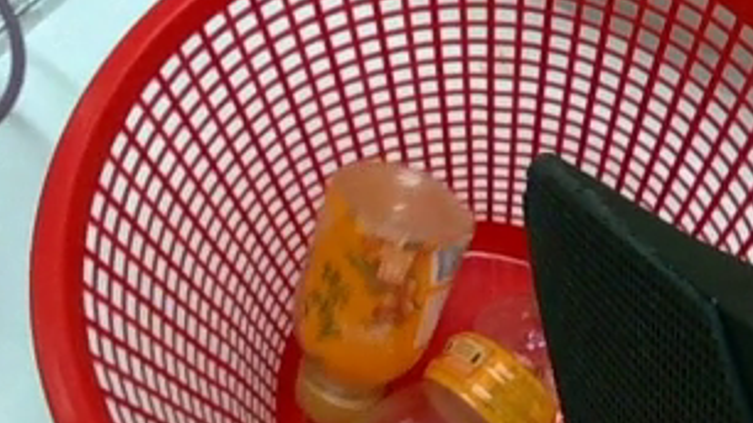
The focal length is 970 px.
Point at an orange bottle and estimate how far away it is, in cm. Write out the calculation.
Location: (392, 237)
Opposite edges: (303, 276), (436, 320)
Size in pixels = √((436 − 303)² + (320 − 276)²) = 140 px
Physical size ≈ 5.8 cm
Distance = focal length × physical size / size in pixels = 970 × 5.8 / 140 = 40.2 cm
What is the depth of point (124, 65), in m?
0.330
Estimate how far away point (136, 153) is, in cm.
34.6
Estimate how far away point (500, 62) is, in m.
0.409
